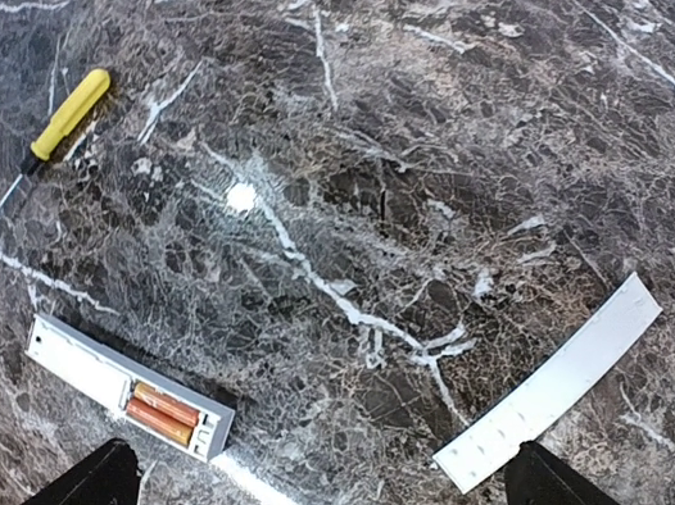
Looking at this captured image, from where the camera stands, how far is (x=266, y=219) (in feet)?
0.818

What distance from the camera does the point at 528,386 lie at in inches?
8.23

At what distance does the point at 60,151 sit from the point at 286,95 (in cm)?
18.5

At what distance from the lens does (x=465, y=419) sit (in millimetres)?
214

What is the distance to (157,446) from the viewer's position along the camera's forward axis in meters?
0.238

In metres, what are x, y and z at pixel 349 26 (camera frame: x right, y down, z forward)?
(0.009, -0.148, 0.262)

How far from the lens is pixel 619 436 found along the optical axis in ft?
0.646

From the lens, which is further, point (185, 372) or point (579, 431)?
point (185, 372)

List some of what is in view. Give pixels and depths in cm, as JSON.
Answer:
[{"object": "strip", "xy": [553, 383], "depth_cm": 20.6}, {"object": "remote", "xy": [130, 399], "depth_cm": 22.3}, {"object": "screwdriver", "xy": [68, 117], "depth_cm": 27.5}]

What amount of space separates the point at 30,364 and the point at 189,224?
16.9 cm

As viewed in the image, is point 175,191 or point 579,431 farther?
point 175,191

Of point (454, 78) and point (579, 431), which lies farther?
point (454, 78)

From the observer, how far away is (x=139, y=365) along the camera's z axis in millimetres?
240

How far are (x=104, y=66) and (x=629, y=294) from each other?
0.396 m

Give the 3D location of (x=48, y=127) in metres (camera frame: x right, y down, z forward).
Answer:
(-0.219, -0.095, 0.274)

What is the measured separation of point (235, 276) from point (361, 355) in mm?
84

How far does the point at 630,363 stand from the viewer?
0.203m

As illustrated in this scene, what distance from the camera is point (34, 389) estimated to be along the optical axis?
25.9 cm
